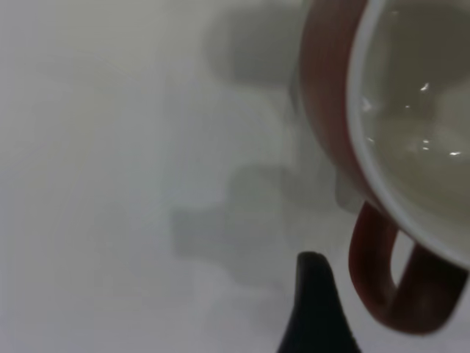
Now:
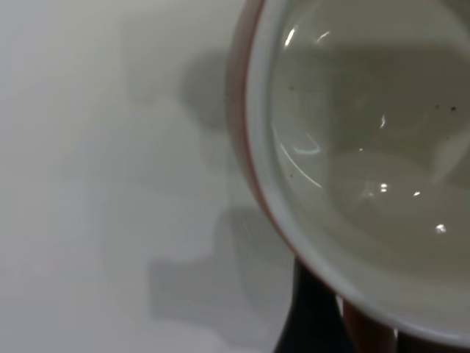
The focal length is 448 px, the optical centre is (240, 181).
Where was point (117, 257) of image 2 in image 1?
out of view
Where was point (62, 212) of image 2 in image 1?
out of view
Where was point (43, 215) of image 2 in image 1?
out of view
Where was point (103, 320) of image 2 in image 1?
[176, 20]
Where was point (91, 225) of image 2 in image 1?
out of view
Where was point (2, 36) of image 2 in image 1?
out of view
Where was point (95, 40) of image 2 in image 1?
out of view
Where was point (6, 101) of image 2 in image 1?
out of view
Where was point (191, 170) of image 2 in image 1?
out of view
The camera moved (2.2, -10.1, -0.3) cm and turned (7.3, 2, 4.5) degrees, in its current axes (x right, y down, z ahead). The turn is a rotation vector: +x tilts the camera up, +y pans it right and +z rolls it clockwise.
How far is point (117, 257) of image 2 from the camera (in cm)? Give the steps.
Same point in image 1: out of view, so can't triangulate
Depth ≈ 19.2 cm
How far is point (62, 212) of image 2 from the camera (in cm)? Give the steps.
Same point in image 1: out of view, so can't triangulate
Depth ≈ 19.0 cm
